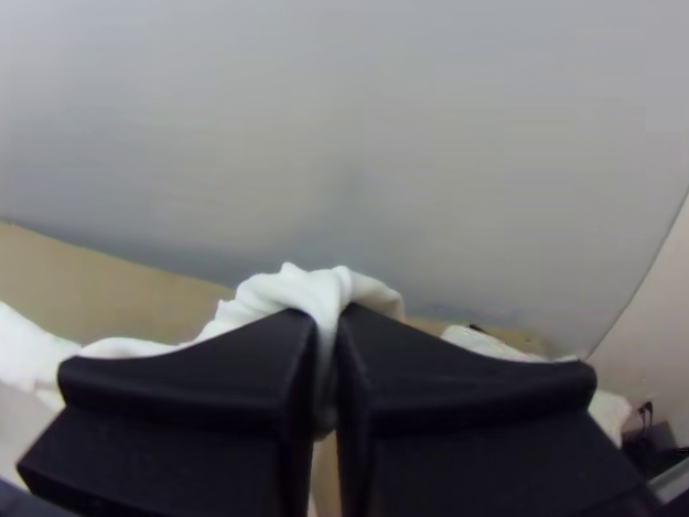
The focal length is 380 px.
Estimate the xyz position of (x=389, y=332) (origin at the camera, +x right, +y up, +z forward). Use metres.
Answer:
(0.009, -0.014, 0.071)

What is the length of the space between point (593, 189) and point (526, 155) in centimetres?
14.7

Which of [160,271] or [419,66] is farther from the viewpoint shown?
[160,271]

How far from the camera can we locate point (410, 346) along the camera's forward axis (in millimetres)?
63

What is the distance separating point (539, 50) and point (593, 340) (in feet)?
2.16

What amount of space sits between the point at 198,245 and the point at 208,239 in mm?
23

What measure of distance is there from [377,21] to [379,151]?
0.17 m

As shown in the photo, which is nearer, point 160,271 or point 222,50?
point 222,50

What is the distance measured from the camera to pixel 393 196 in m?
0.52

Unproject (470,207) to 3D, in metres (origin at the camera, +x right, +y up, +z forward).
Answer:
(0.184, 0.070, 0.528)

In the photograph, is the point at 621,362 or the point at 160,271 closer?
the point at 160,271

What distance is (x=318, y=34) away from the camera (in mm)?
387

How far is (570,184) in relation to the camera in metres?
0.50

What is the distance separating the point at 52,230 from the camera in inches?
23.18

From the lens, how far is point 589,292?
0.63 metres

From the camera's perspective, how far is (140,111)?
452mm

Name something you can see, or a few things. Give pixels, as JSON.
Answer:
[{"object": "t-shirt", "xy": [284, 291]}]

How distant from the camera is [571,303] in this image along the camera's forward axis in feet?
2.13
